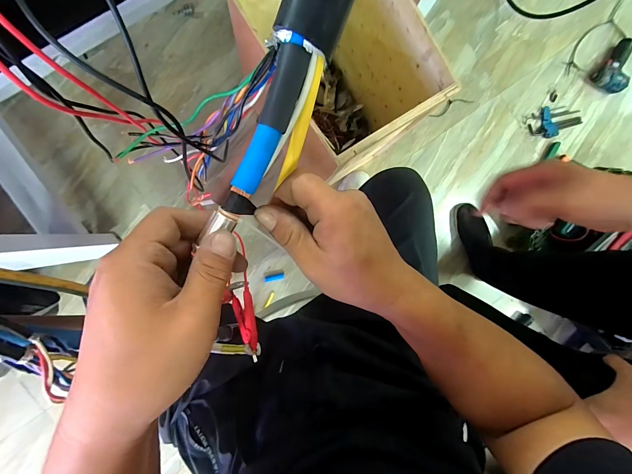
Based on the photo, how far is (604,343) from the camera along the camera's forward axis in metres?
1.014

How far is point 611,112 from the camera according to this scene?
3.828 feet

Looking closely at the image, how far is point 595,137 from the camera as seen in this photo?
1.166 m

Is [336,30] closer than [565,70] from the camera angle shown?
Yes

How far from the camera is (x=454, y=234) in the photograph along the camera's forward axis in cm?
104.8

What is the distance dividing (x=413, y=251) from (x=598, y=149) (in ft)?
4.121

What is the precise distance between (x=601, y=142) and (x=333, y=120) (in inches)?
43.67

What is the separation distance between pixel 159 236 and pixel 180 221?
2.0 cm

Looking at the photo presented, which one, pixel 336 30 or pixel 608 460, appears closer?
pixel 336 30

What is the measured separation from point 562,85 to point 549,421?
1.350m

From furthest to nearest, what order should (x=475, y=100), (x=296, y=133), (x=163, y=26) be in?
1. (x=475, y=100)
2. (x=163, y=26)
3. (x=296, y=133)

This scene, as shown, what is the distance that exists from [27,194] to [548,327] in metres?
1.650

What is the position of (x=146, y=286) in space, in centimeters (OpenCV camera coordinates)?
(-8.4, 2.4, 14.8)

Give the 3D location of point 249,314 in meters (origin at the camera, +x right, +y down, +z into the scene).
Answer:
(-0.086, 0.101, 0.389)

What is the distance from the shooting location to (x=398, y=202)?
0.469 meters

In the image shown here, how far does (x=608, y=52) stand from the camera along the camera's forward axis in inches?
44.84

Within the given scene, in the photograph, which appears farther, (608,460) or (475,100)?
(475,100)

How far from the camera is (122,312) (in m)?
0.141

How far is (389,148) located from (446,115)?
0.242 meters

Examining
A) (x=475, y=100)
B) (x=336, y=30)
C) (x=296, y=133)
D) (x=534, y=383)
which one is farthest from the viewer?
(x=475, y=100)

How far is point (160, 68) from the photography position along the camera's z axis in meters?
0.964

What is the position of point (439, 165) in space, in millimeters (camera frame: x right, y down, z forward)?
(438, -255, 1057)

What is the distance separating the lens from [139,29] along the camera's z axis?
3.027 feet
